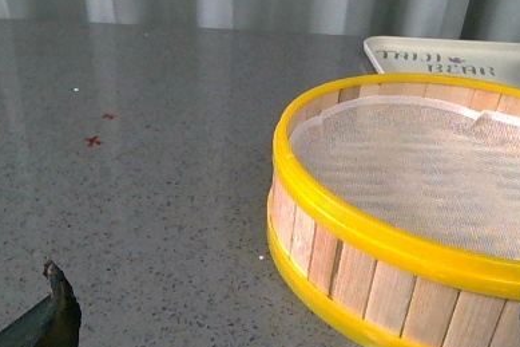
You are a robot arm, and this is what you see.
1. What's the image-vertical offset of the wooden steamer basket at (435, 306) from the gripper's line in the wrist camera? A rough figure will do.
down 0.08 metres
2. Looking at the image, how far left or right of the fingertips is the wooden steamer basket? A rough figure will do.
right 0.07 metres
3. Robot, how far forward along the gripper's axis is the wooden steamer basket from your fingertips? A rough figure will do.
0.09 metres
